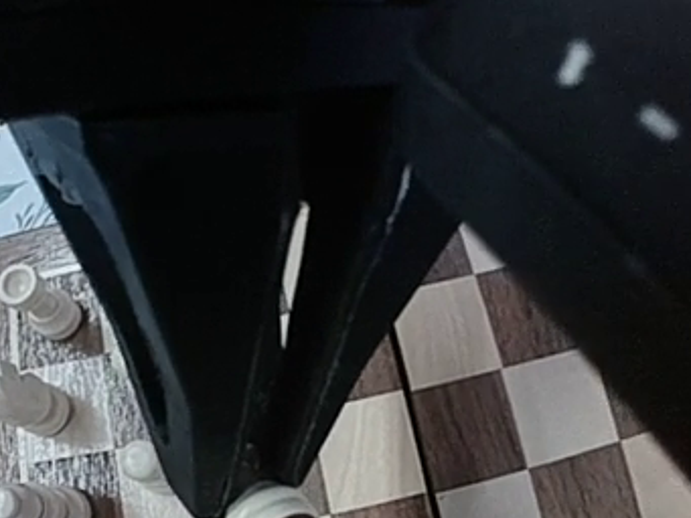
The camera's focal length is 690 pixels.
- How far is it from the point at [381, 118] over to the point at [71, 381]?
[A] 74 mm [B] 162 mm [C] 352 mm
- [B] 162 mm
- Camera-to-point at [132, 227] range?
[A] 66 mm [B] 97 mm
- [A] 66 mm
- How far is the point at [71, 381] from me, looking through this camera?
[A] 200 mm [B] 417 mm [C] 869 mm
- [A] 200 mm
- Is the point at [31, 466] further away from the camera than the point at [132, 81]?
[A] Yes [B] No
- [A] Yes
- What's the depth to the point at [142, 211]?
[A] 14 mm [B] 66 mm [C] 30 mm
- [B] 66 mm
